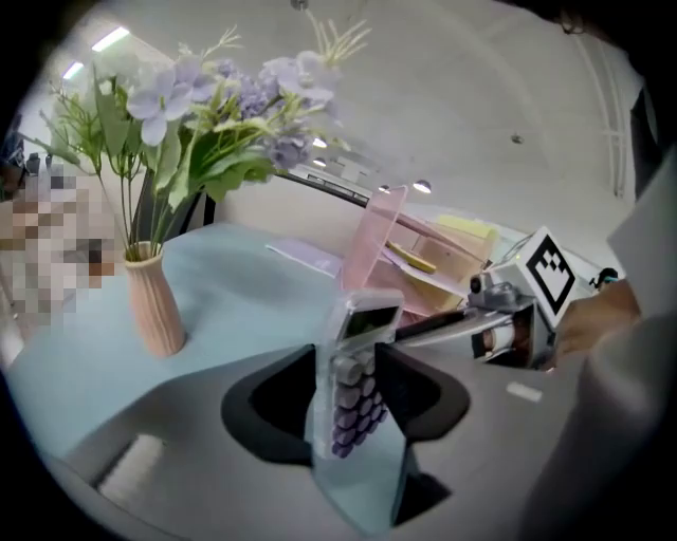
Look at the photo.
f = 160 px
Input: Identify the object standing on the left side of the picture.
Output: It is a ribbed, peach-coloured vase holding purple flowers and green leaves.
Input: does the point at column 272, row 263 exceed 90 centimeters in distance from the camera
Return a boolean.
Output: False
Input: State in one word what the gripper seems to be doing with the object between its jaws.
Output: Grasping
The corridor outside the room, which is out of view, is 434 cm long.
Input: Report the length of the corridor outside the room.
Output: The corridor outside the room is 434 cm long.
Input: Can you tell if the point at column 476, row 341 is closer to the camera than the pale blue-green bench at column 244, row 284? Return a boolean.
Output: True
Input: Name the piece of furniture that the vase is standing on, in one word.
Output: Table
